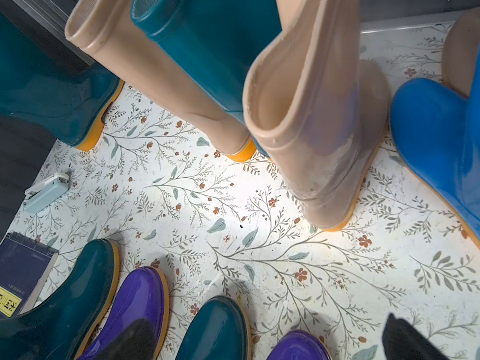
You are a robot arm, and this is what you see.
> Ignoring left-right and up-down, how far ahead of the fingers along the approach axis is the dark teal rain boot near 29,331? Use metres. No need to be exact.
0.17
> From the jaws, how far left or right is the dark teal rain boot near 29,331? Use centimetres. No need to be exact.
32 left
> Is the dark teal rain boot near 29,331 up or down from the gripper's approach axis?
down
